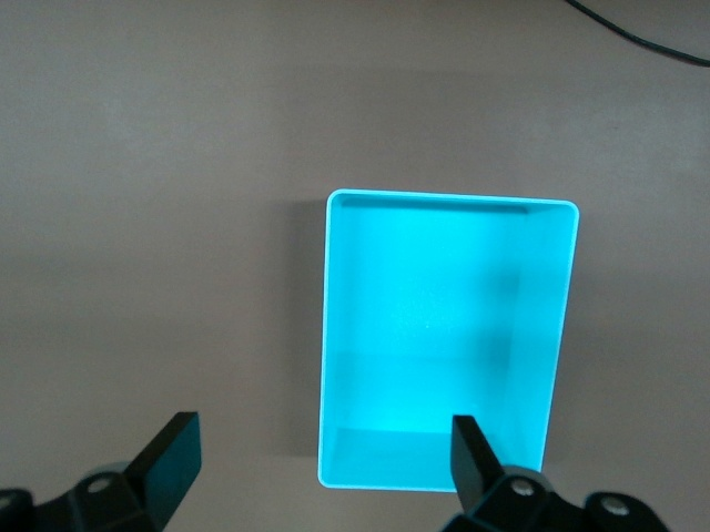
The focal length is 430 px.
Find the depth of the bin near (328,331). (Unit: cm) ~43.7 centimetres
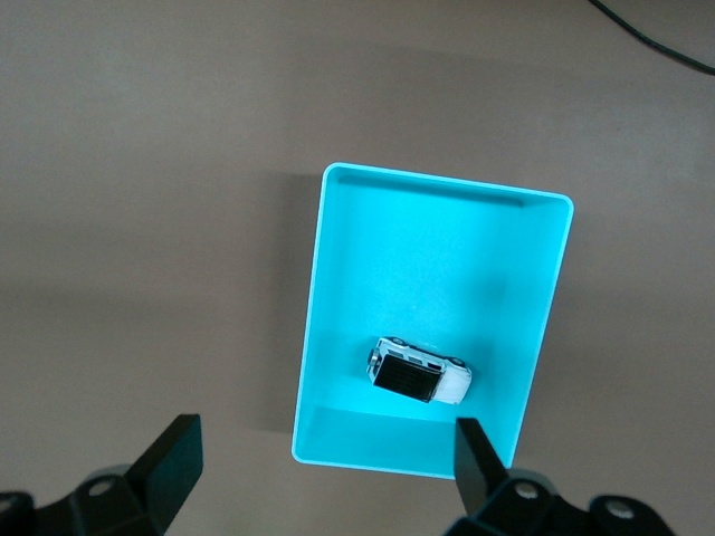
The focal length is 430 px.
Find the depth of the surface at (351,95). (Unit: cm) ~46.9 centimetres
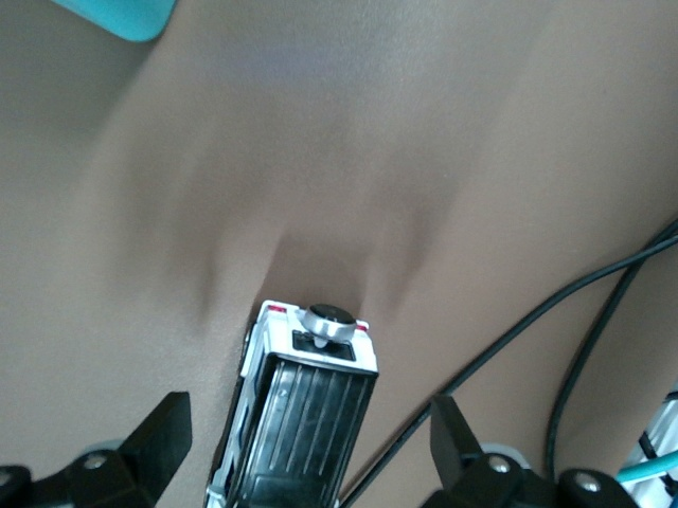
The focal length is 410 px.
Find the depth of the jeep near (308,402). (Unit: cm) ~15.6 centimetres
